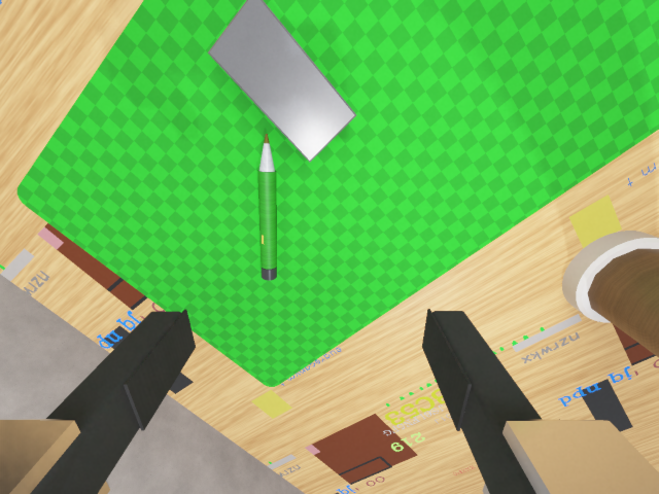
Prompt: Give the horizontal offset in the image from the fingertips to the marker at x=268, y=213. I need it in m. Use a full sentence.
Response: Measured sideways from the fingers, the position of the marker at x=268, y=213 is 0.044m to the left.

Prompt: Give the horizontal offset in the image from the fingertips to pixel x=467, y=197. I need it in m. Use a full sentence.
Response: Measured sideways from the fingers, the position of pixel x=467, y=197 is 0.129m to the right.

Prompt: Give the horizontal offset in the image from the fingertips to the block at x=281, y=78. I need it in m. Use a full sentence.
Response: Measured sideways from the fingers, the position of the block at x=281, y=78 is 0.020m to the left.

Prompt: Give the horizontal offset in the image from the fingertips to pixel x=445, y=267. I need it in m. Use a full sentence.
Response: Measured sideways from the fingers, the position of pixel x=445, y=267 is 0.121m to the right.

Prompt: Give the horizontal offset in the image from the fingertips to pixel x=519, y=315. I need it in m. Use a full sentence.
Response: Measured sideways from the fingers, the position of pixel x=519, y=315 is 0.207m to the right.

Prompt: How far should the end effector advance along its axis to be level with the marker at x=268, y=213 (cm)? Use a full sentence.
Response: The axial distance from the jaws to the marker at x=268, y=213 is 13.6cm.

